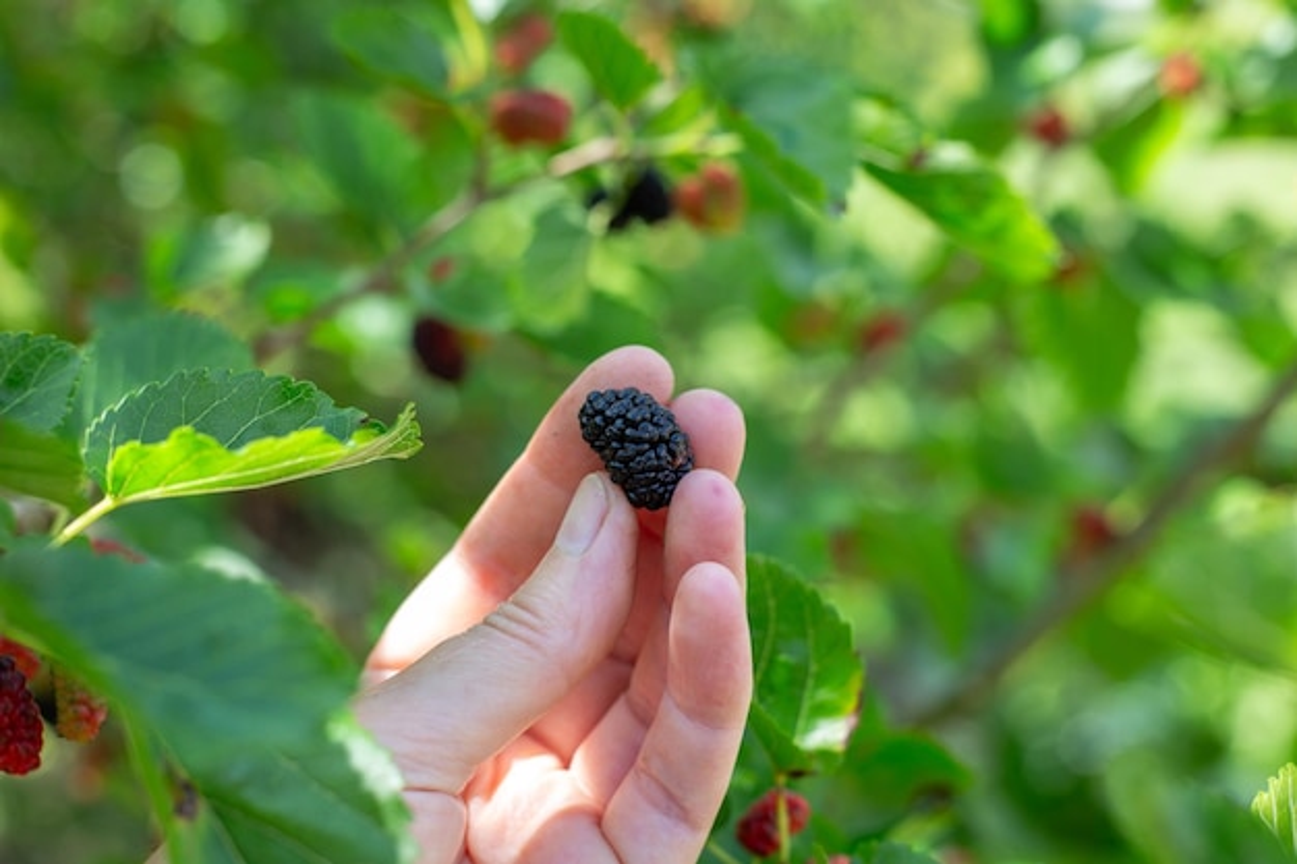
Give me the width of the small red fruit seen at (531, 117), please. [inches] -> approx. 0.6 in
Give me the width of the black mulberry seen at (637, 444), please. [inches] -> approx. 0.7 in
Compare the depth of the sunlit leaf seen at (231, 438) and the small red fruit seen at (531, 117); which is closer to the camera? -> the sunlit leaf
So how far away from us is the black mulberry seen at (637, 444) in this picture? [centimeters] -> approx. 38.8 cm
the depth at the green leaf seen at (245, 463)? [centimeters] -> approx. 32.5 cm
